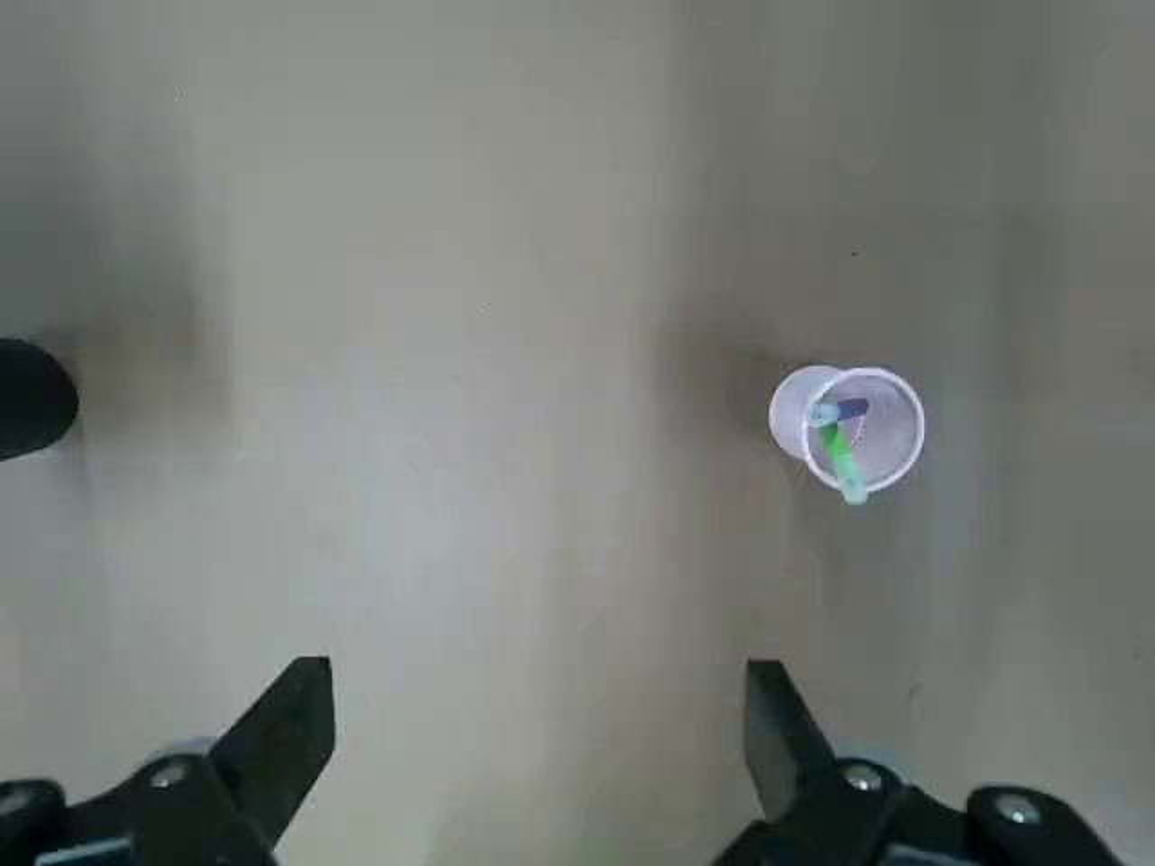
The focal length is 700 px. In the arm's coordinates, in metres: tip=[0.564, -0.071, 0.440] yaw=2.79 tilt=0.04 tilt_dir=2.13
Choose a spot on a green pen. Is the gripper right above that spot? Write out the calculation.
Green pen: pixel (841, 455)
Where the gripper would land: (565, 425)
Error right in the image ≈ 0.205 m
Error up in the image ≈ -0.012 m
Image right, in the arm's axes = (cos(yaw), sin(yaw)) = (cos(2.79), sin(2.79)) = (-0.939, 0.344)
Image up, in the arm's axes = (-sin(yaw), cos(yaw)) = (-0.344, -0.939)
Move = error right · image right + error up · image up = 0.205 · (-0.939, 0.344) + (-0.012) · (-0.344, -0.939) = (-0.188, 0.082) m
Target = tip + move = (0.564, -0.071) + (-0.188, 0.082) = (0.376, 0.011) m
Length of the move = √((-0.188)² + 0.082²) = 0.205 m
Lined up (within 0.02 m)? 0.205 ≥ 0.02, so no
